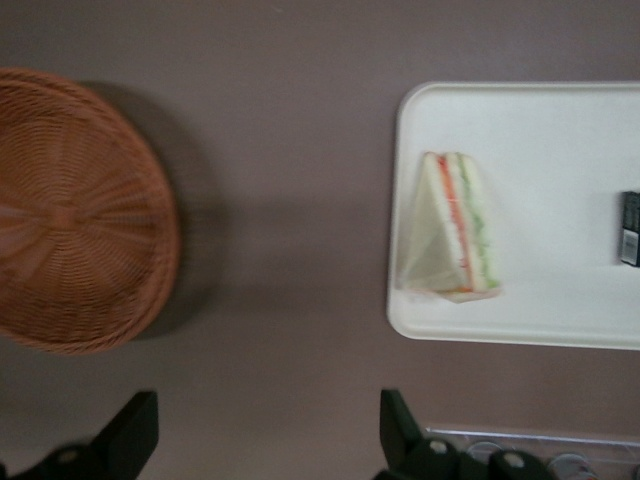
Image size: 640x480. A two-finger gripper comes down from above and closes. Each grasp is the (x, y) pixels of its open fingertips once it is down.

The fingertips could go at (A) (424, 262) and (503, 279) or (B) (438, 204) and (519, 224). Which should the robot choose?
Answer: A

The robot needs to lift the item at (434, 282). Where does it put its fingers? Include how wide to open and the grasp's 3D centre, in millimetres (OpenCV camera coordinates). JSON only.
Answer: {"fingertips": [[422, 258], [506, 273]], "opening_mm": 88, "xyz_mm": [148, 22, 404]}

